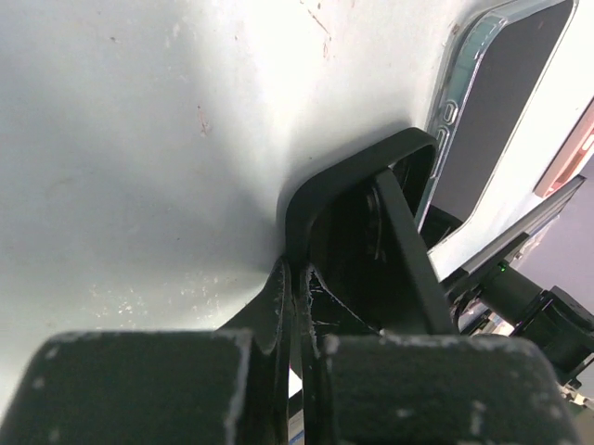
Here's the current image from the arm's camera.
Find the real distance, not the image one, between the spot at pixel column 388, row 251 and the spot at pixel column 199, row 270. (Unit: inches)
Around 2.7 in.
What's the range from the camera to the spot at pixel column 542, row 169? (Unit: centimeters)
That's 37.3 cm.
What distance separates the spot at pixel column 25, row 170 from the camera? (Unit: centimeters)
It's roughly 7.0 cm from the lens.
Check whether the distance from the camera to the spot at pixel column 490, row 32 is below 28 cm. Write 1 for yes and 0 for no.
1
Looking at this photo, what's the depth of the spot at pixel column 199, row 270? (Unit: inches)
4.7 in from the camera.
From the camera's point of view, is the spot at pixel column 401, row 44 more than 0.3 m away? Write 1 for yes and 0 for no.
0
